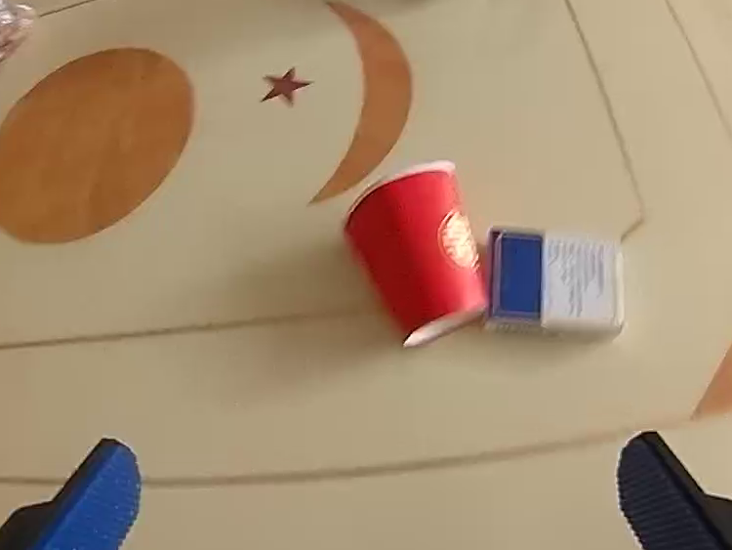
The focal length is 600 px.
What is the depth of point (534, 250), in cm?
36.4
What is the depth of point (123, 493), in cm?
10.3
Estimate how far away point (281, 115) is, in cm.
44.0
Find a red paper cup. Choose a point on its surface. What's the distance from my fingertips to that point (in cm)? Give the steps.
Where the fingertips would meet: at (383, 434), depth ≈ 13.1 cm
Red paper cup: at (408, 229), depth ≈ 32.9 cm
Ahead = object depth - fingertip depth = 32.9 - 13.1 = 19.8 cm
Right of the fingertips ≈ 1.3 cm
Down from the fingertips ≈ -6.1 cm
Distance = √(ahead² + right² + down²) = √(19.8² + 1.3² + (-6.1)²) = 20.8 cm
